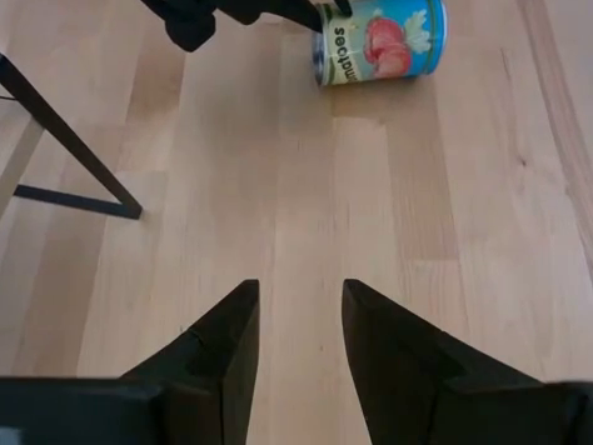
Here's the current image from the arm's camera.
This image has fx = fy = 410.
TCP correction for the can at (380, 44) = right by 8.4 cm, up by 8.1 cm
forward distance from fingertips along the gripper's axis to the can at (380, 44) = 25.4 cm
